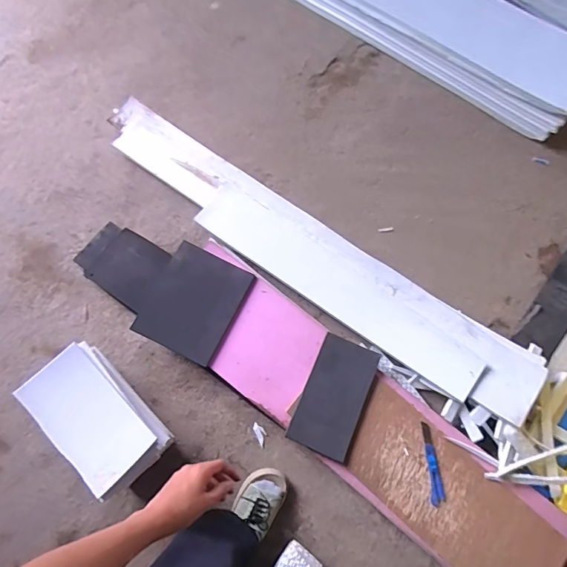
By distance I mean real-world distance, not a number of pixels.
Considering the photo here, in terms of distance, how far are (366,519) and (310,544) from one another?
14.8 centimetres

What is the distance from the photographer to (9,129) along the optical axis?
1.361m

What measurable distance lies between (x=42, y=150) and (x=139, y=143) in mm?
310

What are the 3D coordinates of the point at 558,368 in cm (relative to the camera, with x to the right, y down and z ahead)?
(74.9, 23.2, 115.1)

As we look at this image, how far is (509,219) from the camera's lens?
1283 mm

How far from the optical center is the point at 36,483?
1.059 meters

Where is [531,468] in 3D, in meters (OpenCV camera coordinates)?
(0.610, 0.455, 1.038)

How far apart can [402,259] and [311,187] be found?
351mm

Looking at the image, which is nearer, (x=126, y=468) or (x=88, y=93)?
(x=126, y=468)

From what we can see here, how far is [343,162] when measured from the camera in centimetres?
133.2

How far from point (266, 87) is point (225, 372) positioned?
955mm

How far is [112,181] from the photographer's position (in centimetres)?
128.8

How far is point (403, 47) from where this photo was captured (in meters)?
1.441

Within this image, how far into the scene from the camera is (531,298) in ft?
3.911

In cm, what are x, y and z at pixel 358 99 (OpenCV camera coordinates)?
(25.1, -61.5, 140.8)

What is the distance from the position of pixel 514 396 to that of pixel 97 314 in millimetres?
1111

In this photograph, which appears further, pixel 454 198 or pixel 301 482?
pixel 454 198

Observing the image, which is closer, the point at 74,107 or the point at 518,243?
the point at 518,243

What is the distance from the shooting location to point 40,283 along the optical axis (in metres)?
1.206

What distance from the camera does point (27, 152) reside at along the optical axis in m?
1.335

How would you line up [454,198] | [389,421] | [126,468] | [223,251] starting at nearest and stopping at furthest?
[126,468] → [389,421] → [223,251] → [454,198]

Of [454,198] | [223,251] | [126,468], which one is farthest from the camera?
[454,198]

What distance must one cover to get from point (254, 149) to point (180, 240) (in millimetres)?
379
